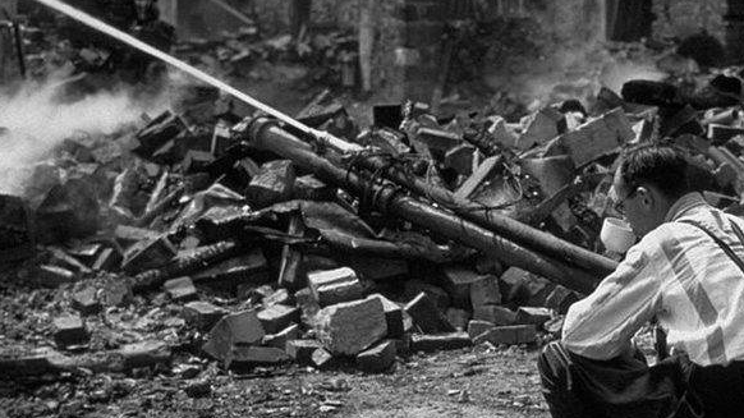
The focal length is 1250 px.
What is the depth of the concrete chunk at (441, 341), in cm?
765.2
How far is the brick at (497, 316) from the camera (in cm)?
791.6
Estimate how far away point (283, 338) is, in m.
7.379
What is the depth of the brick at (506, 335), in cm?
775.0
